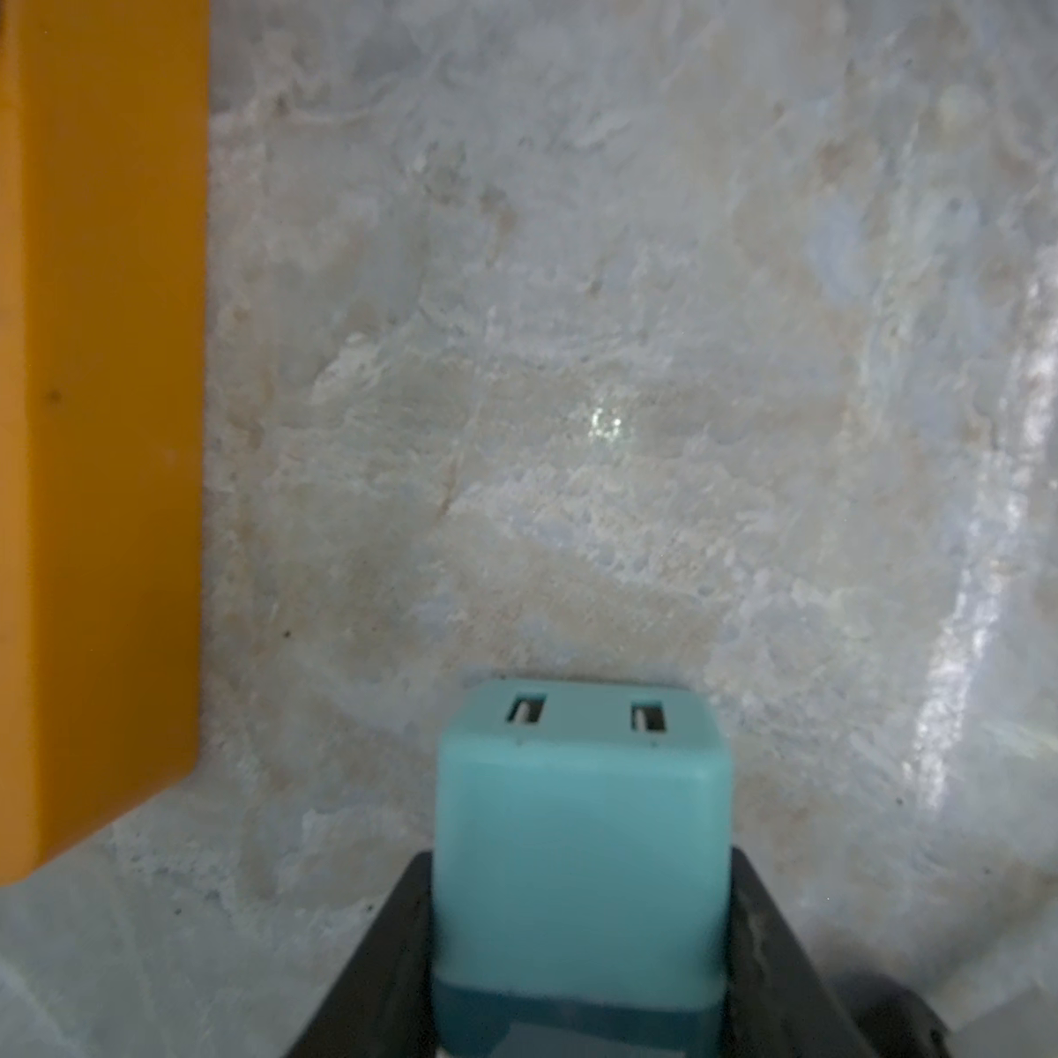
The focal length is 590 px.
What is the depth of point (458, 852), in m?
0.079
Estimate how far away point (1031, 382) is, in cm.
8.5
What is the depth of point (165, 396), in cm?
9.7
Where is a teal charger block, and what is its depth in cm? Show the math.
Position in the image: (581, 857)
Edges: (432, 865), (729, 875)
Size in the image = sqrt((729 - 432)^2 + (875 - 865)^2) = 297 px
Physical size ≈ 4.0 cm
Depth = focal length * physical size / size in the image = 590 * 4.0 / 297 = 7.9 cm
